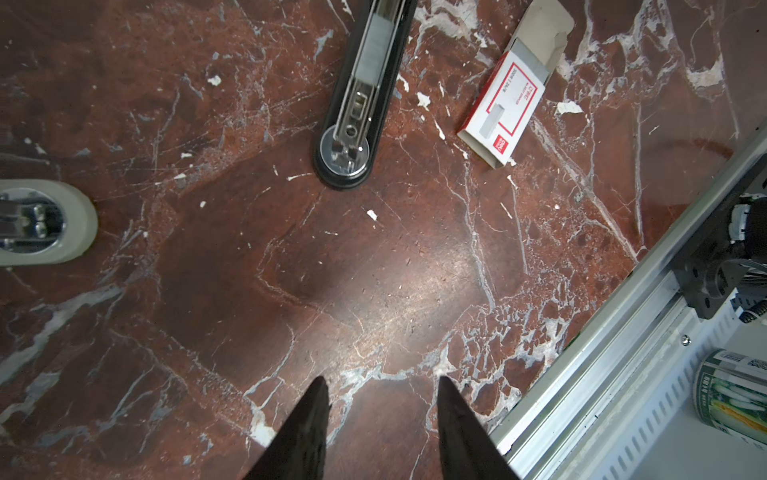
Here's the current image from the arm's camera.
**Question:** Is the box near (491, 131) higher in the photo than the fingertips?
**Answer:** Yes.

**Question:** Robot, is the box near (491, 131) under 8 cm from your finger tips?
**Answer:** No.

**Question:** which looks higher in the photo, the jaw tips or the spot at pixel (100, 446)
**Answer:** The jaw tips.

